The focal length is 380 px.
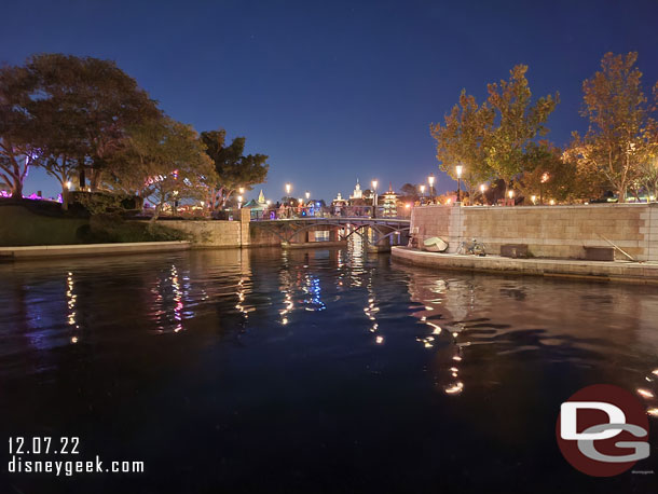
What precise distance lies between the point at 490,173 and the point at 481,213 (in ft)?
35.0

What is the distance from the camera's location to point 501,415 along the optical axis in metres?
5.76

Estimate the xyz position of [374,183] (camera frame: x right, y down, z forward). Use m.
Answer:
(4.87, -6.70, 40.09)

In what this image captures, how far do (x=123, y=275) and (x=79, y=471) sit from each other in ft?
65.7

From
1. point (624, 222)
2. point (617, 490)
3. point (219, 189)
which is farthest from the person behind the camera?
point (219, 189)

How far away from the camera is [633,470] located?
453cm

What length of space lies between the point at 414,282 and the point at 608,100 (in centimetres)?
2022

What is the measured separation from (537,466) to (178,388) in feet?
18.7

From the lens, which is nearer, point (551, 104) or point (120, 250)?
point (551, 104)

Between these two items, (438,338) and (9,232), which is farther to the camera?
(9,232)

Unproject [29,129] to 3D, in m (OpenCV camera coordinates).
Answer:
(-29.20, -11.42, 36.84)

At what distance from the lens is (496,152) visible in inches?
1211

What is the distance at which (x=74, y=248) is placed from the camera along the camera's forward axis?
115 feet

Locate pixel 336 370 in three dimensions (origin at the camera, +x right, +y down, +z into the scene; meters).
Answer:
(0.14, 2.51, 7.66)

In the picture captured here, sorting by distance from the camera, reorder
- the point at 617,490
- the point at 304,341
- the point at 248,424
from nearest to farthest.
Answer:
the point at 617,490
the point at 248,424
the point at 304,341

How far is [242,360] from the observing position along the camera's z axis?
827 centimetres

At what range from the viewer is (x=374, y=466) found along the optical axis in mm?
4590

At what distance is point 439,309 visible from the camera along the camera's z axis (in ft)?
44.0

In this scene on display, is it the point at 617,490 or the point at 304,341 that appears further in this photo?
the point at 304,341

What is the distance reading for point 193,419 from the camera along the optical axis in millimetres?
5734

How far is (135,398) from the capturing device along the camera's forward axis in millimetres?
6465

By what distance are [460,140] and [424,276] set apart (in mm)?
18443

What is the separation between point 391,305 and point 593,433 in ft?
29.4
